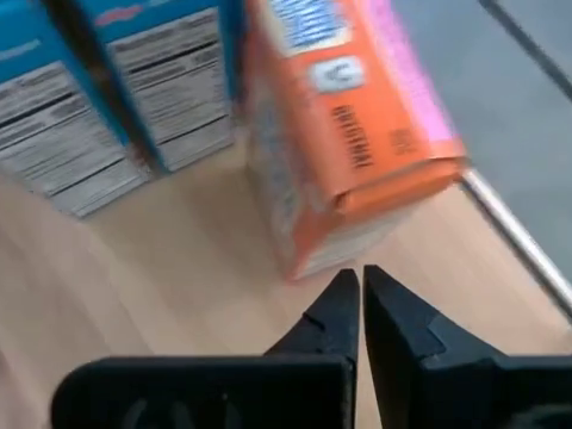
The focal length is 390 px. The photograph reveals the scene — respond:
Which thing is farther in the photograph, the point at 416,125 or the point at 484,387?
the point at 416,125

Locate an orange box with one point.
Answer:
[337,131]

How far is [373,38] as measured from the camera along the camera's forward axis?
109 millimetres

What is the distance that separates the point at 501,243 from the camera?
0.749 ft

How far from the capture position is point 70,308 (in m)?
0.240

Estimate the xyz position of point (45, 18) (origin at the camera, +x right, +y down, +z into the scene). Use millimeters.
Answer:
(-67, -55, 115)

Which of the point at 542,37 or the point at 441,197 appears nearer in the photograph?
the point at 441,197

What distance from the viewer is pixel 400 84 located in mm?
106

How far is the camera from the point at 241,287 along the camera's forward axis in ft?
0.672

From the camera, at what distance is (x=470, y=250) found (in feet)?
0.733

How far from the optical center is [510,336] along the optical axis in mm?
210

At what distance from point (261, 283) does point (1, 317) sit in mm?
153

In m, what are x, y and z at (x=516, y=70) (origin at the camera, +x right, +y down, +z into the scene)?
(0.915, -0.572, 1.435)

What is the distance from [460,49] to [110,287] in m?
1.589

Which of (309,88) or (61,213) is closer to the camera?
(309,88)

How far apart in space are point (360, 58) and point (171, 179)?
14.2 centimetres

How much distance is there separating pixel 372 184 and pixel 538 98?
1.684 meters

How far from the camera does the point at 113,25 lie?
128 millimetres
